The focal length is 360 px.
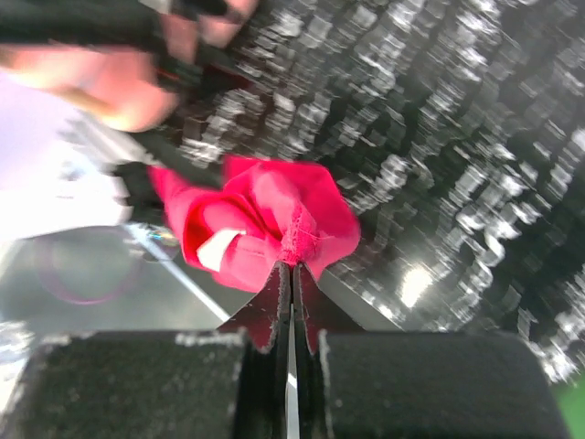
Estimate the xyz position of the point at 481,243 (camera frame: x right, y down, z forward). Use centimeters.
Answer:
(26.0, 2.8, 49.9)

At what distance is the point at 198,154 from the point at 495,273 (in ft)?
1.68

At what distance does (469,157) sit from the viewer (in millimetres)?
516

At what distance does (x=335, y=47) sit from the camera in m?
0.59

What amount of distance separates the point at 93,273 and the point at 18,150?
10.67 inches

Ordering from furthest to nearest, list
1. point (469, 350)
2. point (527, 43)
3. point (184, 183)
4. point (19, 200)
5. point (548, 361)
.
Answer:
1. point (184, 183)
2. point (527, 43)
3. point (548, 361)
4. point (19, 200)
5. point (469, 350)

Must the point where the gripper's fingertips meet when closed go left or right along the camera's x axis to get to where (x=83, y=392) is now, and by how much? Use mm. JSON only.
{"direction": "left", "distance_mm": 17}

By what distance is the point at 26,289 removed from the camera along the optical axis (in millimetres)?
714

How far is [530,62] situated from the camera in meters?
0.51

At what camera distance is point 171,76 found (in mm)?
296

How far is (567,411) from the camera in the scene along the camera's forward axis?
451 mm

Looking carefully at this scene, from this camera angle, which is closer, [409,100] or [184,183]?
[409,100]

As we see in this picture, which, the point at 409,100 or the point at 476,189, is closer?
the point at 476,189

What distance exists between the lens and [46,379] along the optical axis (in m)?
0.03

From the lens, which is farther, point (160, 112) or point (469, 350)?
point (160, 112)

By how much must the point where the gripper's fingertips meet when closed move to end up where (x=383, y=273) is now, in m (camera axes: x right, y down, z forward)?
(0.132, 0.054, 0.383)

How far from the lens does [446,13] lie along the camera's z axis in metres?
0.55

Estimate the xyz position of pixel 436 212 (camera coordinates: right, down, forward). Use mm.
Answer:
(205, -16, 521)

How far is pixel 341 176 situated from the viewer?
56.5 cm

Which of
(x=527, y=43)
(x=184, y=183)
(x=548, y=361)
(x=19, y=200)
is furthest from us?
(x=184, y=183)

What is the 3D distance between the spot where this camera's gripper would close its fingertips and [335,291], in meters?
0.42

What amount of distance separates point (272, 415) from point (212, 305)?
0.56 m

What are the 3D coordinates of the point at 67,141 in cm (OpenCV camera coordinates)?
(-47.1, -16.9, 72.9)

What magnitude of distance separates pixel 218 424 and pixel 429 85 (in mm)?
598

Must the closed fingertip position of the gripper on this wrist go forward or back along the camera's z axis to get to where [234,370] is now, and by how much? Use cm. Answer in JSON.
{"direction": "back", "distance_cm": 11.4}

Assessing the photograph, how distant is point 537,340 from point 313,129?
0.44m

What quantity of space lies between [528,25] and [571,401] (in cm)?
51.7
